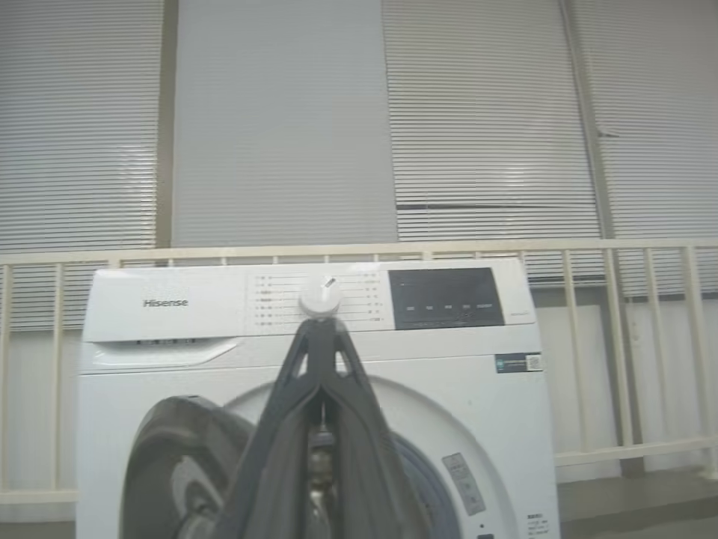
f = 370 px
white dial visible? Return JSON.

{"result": true}

